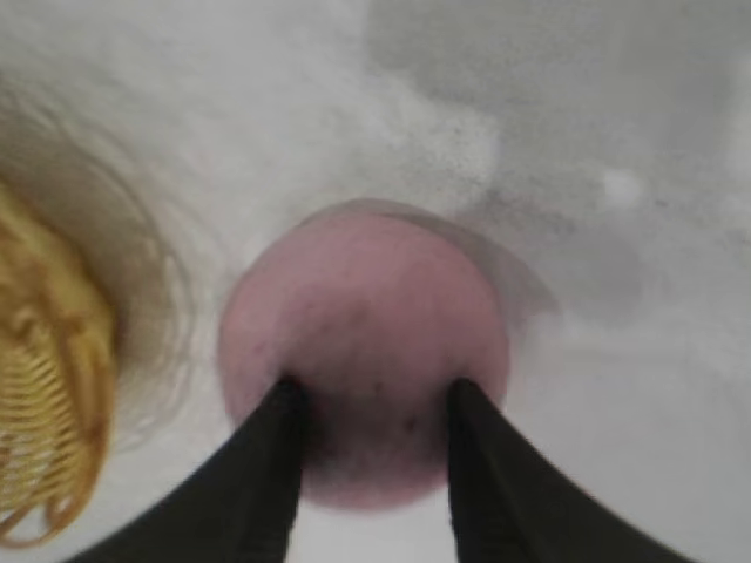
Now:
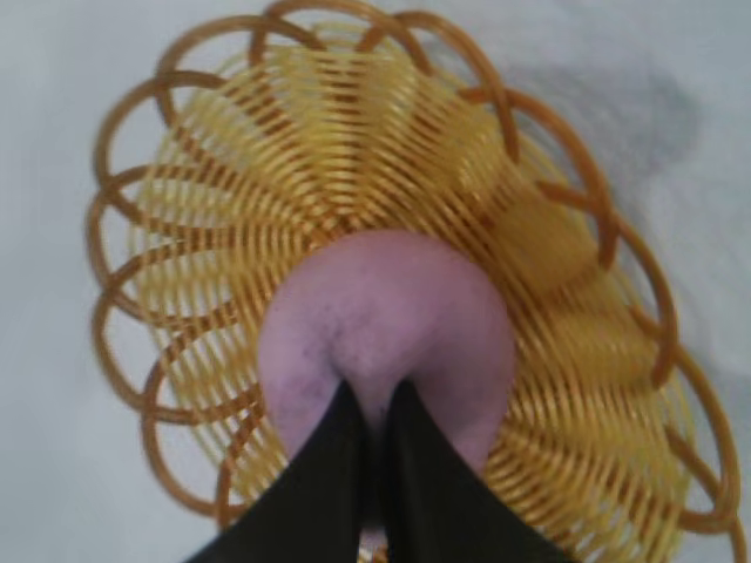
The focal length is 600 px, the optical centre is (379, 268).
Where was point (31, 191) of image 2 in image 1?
out of view
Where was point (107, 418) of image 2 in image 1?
out of view
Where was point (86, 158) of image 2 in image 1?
out of view
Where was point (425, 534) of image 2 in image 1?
on the gripper
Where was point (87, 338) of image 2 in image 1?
out of view
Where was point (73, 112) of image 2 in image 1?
out of view
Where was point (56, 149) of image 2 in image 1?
out of view
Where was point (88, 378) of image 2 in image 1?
out of view
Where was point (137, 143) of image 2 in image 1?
out of view
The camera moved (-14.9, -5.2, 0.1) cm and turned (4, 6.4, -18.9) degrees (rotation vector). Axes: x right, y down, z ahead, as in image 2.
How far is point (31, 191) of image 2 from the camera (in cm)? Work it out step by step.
In image 1: out of view, so can't triangulate
Depth ≈ 22.1 cm
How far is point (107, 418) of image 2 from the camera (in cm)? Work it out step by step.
In image 1: out of view, so can't triangulate
Depth ≈ 22.6 cm
